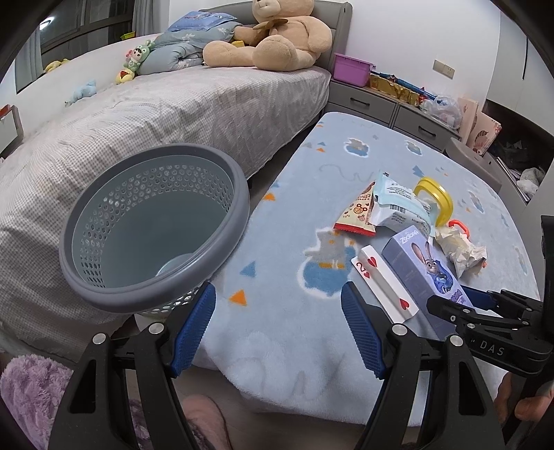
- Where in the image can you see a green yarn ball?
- I don't see any green yarn ball in this image.
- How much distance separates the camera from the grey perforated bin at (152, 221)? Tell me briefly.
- The depth is 35 cm.
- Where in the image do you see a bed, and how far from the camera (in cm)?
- (155, 114), 34 cm
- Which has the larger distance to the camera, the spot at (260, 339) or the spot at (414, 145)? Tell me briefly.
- That would be the spot at (414, 145).
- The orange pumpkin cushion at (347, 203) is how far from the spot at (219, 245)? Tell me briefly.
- I can't find the orange pumpkin cushion in this picture.
